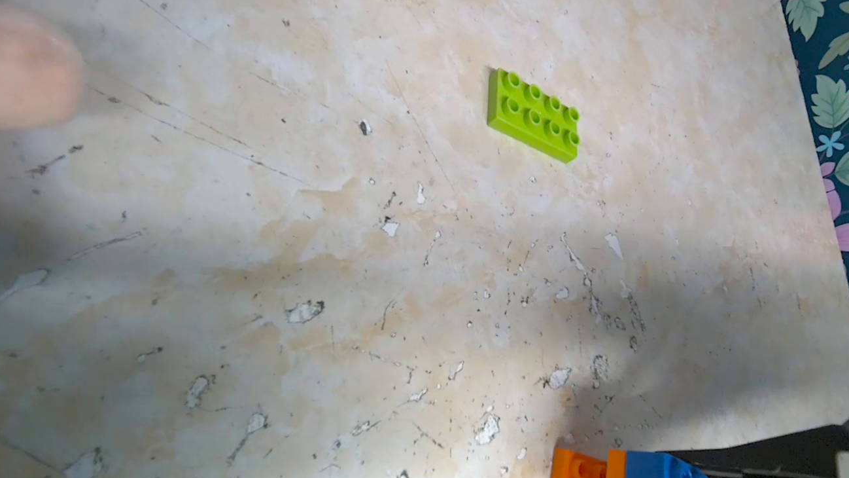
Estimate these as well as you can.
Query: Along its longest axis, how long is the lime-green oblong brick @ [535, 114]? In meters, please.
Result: 0.067 m
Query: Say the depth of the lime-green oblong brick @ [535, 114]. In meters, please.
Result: 0.259 m
